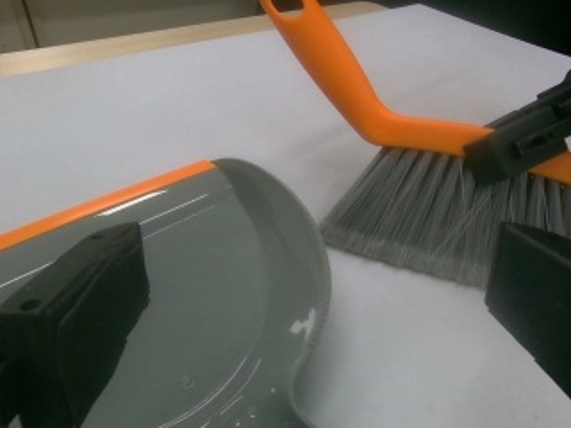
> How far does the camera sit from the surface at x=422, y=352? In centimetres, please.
17.1 centimetres
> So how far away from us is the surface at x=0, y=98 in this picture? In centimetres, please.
27.5 centimetres
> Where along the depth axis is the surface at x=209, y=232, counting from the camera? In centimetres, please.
20.4 centimetres
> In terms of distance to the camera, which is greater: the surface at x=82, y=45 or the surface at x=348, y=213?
the surface at x=82, y=45
